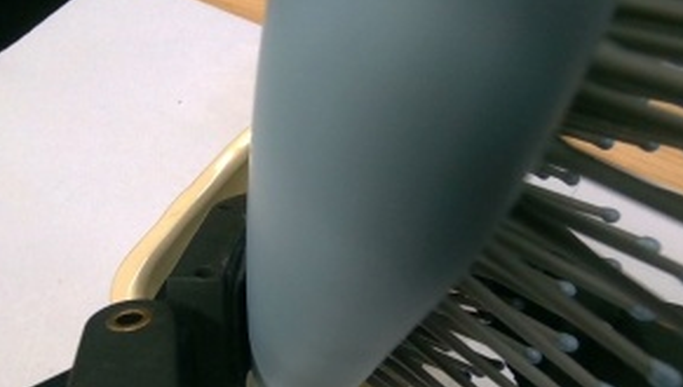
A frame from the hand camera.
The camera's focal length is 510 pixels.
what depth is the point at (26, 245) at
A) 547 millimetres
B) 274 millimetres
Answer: B
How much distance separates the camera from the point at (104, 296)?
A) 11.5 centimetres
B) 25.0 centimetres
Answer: B
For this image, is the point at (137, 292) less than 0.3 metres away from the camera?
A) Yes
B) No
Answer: A
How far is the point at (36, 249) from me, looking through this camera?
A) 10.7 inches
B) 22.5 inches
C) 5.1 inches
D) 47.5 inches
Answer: A
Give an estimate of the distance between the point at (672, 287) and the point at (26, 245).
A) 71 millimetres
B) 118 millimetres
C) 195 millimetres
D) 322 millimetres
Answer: D
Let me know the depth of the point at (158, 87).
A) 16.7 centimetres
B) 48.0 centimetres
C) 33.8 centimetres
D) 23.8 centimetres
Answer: C
